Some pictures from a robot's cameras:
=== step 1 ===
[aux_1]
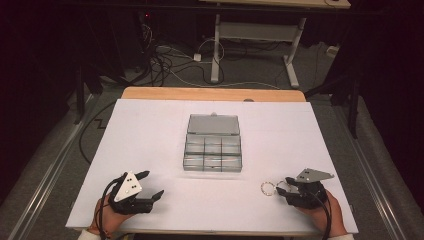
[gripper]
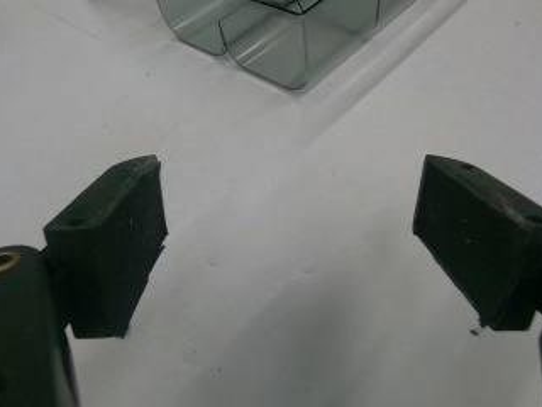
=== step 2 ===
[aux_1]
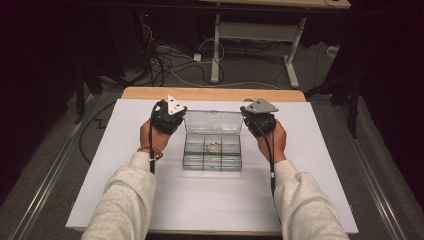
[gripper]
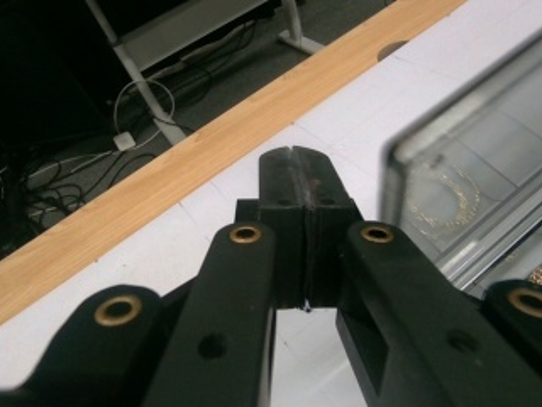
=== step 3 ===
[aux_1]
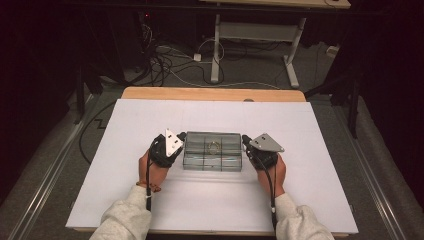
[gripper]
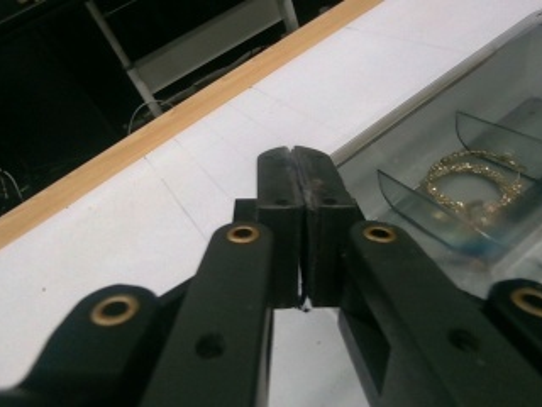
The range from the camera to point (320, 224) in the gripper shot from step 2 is 8.9 centimeters.
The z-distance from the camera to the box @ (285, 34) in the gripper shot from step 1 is 16.8 centimeters.
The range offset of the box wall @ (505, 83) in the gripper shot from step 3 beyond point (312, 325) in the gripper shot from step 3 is 3.6 centimeters.
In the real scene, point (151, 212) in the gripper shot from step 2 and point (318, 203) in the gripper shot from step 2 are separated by 27.1 centimeters, point to point.
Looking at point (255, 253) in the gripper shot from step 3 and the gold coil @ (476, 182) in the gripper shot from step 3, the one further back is the gold coil @ (476, 182) in the gripper shot from step 3.
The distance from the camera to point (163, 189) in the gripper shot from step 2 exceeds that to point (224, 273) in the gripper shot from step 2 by 28.0 centimeters.
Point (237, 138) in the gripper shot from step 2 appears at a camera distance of 36.6 centimeters.
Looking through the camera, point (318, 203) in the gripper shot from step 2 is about 9.0 centimeters away.
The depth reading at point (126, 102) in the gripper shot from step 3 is 151.1 centimeters.
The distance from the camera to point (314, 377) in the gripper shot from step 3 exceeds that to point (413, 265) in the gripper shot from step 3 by 8.9 centimeters.
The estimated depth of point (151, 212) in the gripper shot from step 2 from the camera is 33.2 centimeters.
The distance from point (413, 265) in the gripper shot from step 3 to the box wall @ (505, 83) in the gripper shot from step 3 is 19.5 centimeters.
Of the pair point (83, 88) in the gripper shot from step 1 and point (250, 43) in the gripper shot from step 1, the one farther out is point (83, 88) in the gripper shot from step 1.
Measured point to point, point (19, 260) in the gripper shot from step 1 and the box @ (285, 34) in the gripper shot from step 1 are 14.2 centimeters apart.
